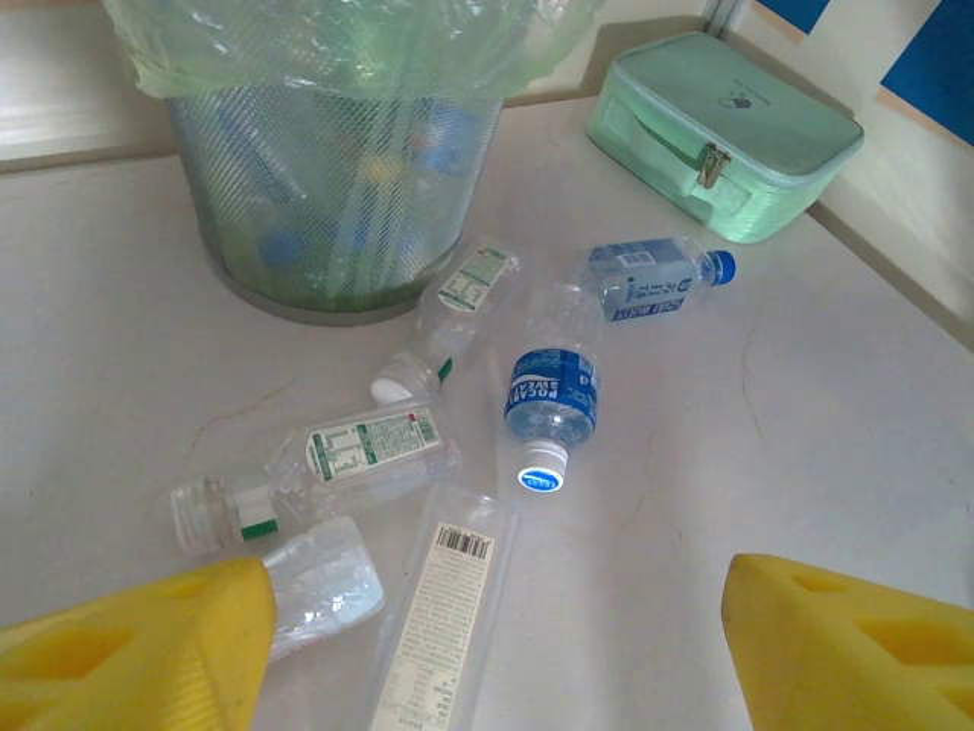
### Would the left-right distance between the loose bottles at (366, 450) and the blue-labelled bottle at (551, 393) start shrinking if the loose bottles at (366, 450) rolled toward the right of the picture?
Yes

### Coming at the blue-labelled bottle at (551, 393) from the same side as the loose bottles at (366, 450): is that the right or left in the camera image?
Left

